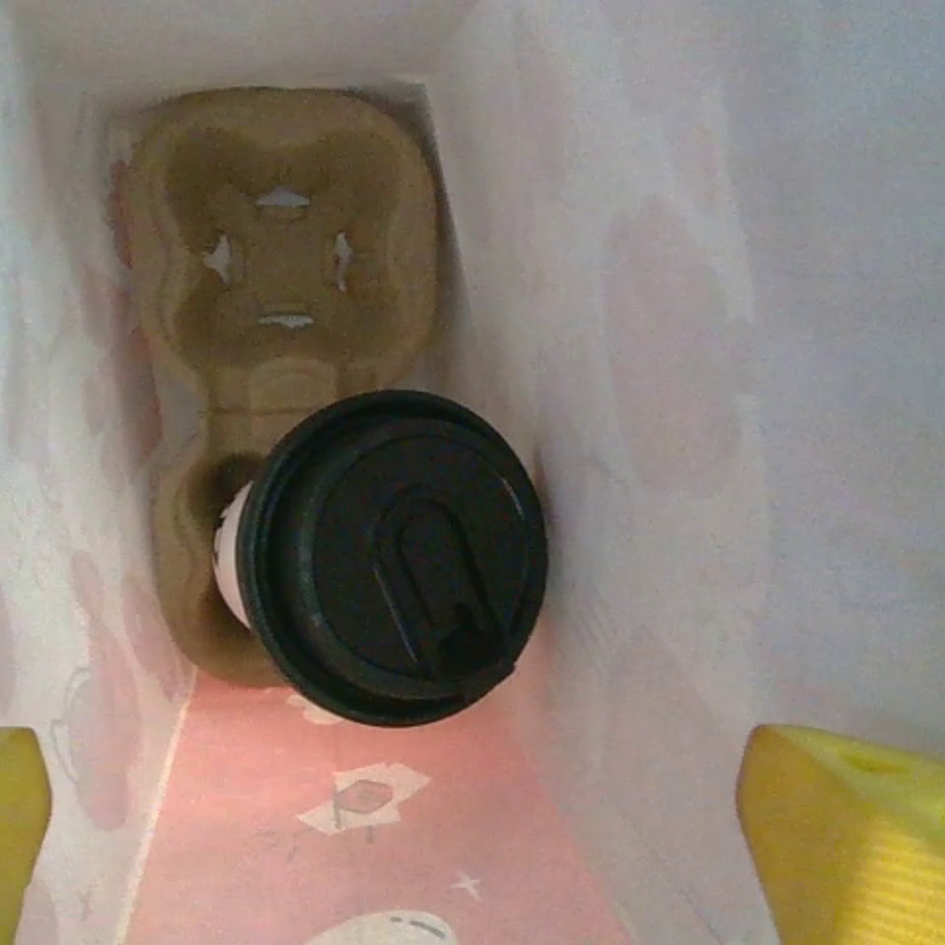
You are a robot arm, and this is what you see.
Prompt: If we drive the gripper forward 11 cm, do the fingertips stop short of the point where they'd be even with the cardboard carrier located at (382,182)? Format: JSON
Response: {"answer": true}

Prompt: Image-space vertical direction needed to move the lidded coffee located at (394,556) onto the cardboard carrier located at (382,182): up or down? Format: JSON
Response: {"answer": "up"}

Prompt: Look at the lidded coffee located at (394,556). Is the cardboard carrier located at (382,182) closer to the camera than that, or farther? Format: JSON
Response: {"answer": "farther"}

